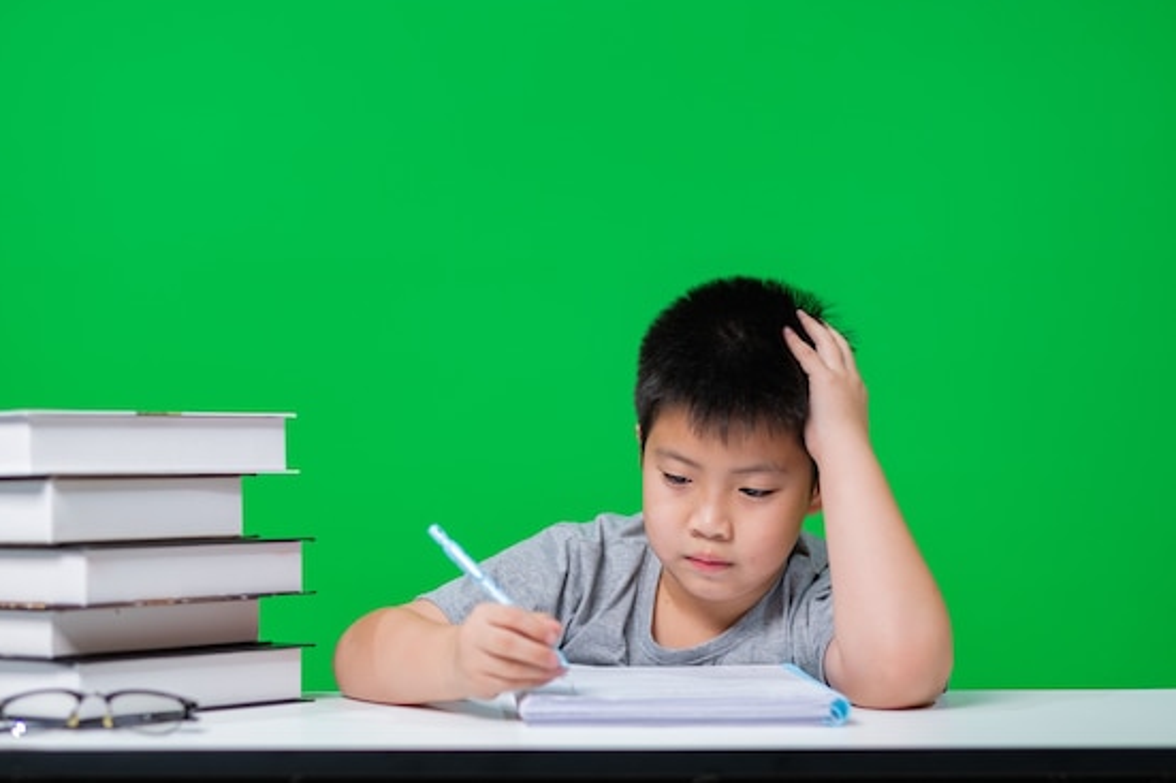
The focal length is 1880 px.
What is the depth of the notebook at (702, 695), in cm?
143.6
